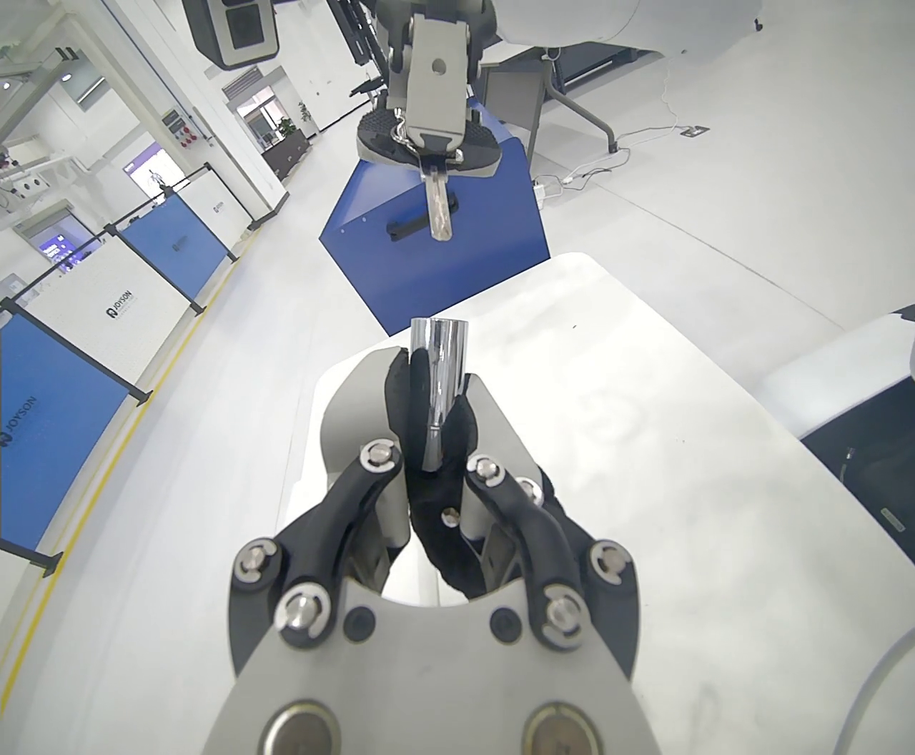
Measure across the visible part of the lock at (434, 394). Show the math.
Physical size ≈ 5.1 cm
Endpoints: (429, 471), (440, 317)
Apparent size = sqrt((440 - 429)^2 + (471 - 317)^2) = 154 px
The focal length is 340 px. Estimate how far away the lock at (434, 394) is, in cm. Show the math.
Distance from the camera = focal length * physical size / apparent size = 340 * 5.1 / 154 = 11.3 cm
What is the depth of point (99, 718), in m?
1.097
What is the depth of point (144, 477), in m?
2.059
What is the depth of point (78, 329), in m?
2.590
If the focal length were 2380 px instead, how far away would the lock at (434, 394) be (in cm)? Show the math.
Distance from the camera = focal length * physical size / apparent size = 2380 * 5.1 / 154 = 78.8 cm
